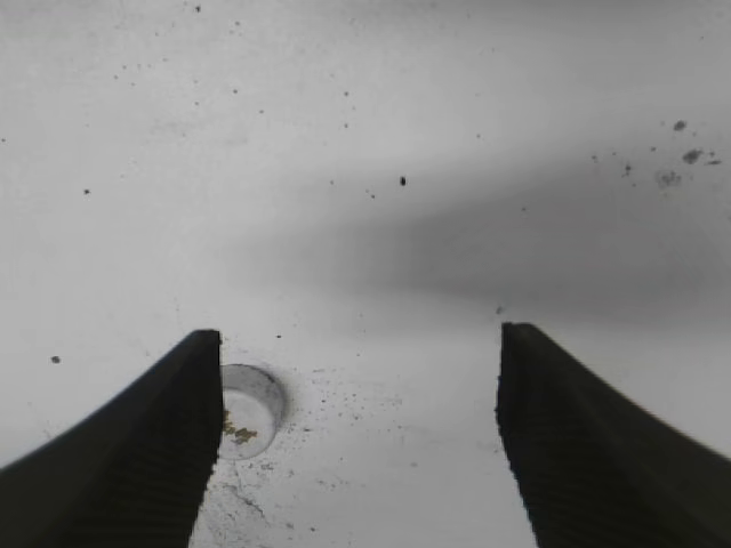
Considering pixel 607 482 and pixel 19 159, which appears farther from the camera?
pixel 19 159

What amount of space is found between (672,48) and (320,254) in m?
0.103

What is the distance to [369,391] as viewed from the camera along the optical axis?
0.588 feet

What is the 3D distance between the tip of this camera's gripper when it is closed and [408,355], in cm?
5.4

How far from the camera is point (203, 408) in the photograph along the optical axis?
106 mm

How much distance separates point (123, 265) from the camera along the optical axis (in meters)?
0.166

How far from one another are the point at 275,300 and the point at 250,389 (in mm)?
29

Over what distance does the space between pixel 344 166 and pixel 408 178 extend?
0.018m

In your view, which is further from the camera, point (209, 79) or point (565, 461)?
point (209, 79)

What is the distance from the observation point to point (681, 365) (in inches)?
6.67

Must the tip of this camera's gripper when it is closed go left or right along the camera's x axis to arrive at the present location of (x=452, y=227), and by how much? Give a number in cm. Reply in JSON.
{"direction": "right", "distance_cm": 2.5}

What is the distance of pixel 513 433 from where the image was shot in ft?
0.361

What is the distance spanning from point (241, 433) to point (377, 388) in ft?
0.145

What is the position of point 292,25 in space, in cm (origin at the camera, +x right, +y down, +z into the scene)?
(-1.8, -5.5, 13.7)

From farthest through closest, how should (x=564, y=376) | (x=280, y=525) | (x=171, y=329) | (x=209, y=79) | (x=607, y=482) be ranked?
(x=280, y=525), (x=171, y=329), (x=209, y=79), (x=564, y=376), (x=607, y=482)

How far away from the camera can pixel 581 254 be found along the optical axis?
15.7 cm

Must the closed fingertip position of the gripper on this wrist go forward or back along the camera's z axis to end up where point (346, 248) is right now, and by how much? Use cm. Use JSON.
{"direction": "forward", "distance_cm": 3.9}

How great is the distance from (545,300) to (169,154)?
113mm

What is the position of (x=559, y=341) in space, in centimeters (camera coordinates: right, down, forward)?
(5.7, 2.7, 16.9)

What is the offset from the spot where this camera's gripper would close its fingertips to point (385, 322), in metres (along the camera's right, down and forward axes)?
(0.006, -0.004, 0.048)

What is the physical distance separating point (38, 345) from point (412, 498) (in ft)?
0.438

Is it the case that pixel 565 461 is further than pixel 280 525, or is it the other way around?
pixel 280 525

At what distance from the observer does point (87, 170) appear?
6.09 inches

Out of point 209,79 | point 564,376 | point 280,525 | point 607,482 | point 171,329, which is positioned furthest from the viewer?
point 280,525

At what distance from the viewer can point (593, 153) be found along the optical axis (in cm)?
14.6

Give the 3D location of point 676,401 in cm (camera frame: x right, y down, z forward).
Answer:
(9.5, 4.6, 17.4)

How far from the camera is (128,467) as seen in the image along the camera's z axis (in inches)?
2.96
